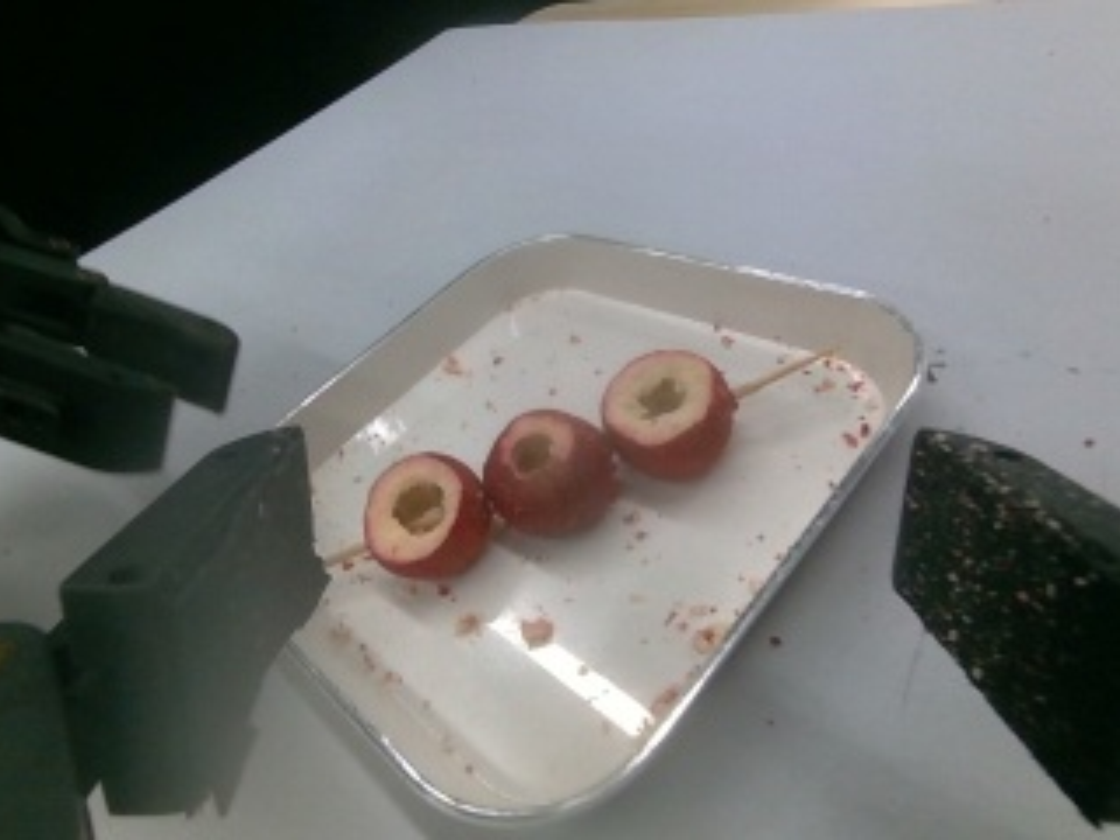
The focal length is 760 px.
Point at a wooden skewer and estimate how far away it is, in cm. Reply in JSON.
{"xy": [796, 365], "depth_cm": 19.7}
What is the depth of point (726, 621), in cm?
15.2
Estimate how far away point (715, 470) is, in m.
0.181
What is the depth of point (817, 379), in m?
0.192
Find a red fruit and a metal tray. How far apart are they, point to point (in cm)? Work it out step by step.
Red fruit: at (547, 463), depth ≈ 17.3 cm
Metal tray: at (516, 719), depth ≈ 15.1 cm
Offset across the image ≈ 5.0 cm
Depth offset = 17.3 - 15.1 = 2.2 cm
Straight-line distance = √(offset across the image² + depth offset²) = √(5.0² + 2.2²) = 5.5 cm
